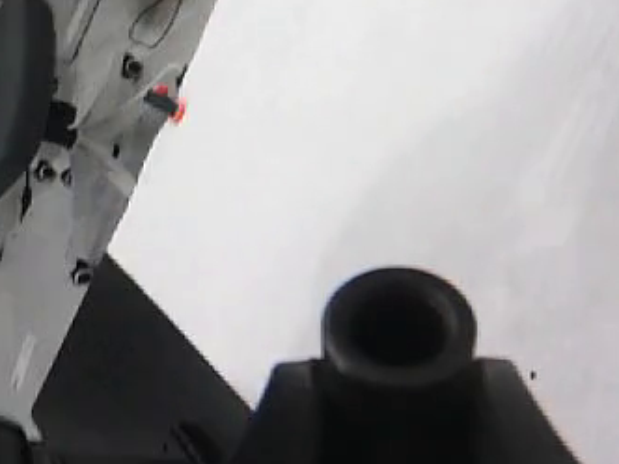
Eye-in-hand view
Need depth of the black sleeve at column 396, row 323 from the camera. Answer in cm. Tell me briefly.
The range from the camera to the black sleeve at column 396, row 323 is 10.9 centimeters.

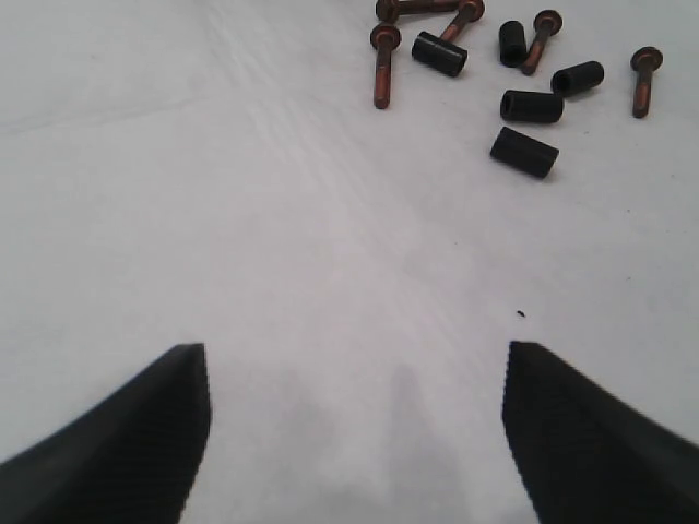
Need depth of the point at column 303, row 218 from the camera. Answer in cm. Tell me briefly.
The range from the camera to the point at column 303, row 218 is 26.3 centimeters.

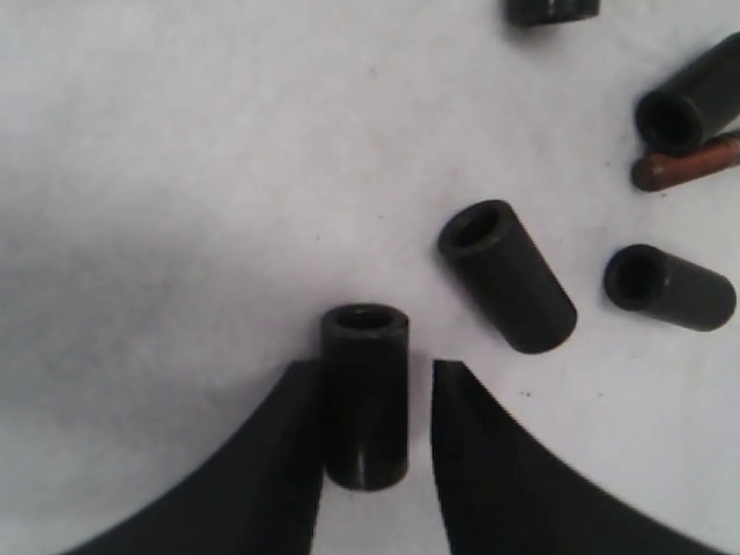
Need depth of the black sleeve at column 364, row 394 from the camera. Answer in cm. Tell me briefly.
The range from the camera to the black sleeve at column 364, row 394 is 10.3 centimeters.

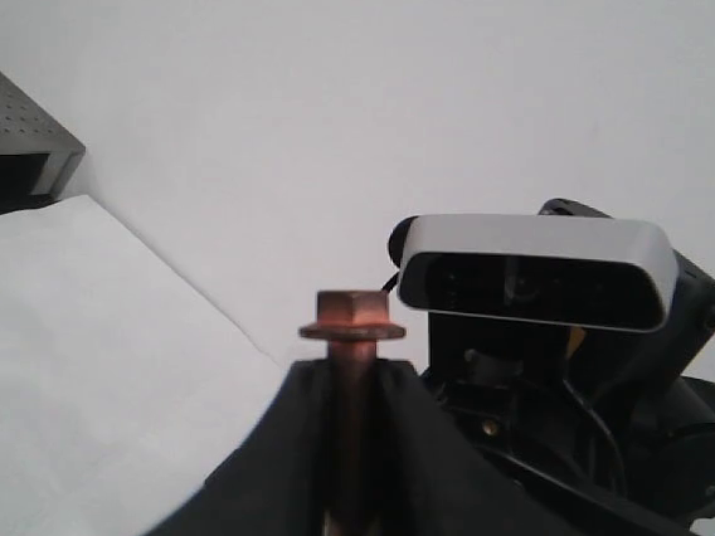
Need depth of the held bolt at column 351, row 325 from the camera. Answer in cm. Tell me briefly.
The range from the camera to the held bolt at column 351, row 325 is 11.0 centimeters.

